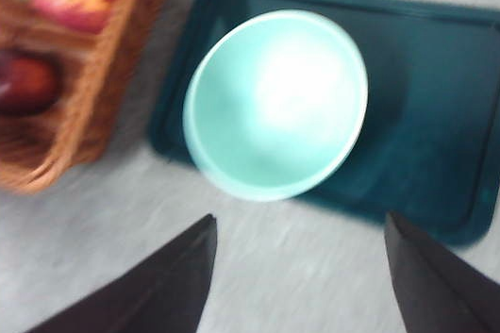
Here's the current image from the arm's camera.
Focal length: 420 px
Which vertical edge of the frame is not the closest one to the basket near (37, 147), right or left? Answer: right
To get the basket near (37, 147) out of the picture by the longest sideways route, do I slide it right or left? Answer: right
